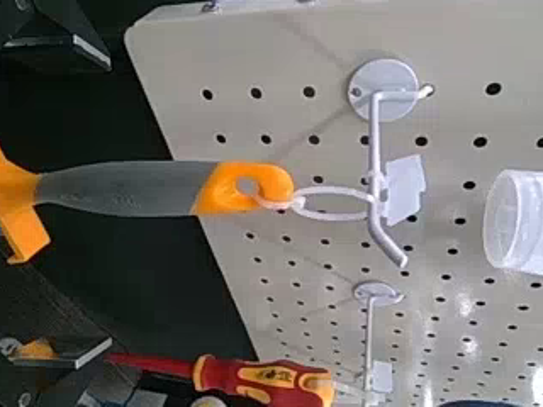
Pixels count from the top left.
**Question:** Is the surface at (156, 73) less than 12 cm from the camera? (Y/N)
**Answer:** N

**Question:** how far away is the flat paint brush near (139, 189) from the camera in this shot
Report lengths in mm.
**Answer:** approximately 141 mm

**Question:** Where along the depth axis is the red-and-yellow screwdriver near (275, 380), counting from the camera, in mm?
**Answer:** approximately 243 mm

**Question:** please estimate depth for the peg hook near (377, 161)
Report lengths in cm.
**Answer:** approximately 14 cm

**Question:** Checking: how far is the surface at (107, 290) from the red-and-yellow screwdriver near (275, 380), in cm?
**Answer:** approximately 29 cm

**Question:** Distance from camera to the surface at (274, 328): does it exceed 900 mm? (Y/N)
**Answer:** N

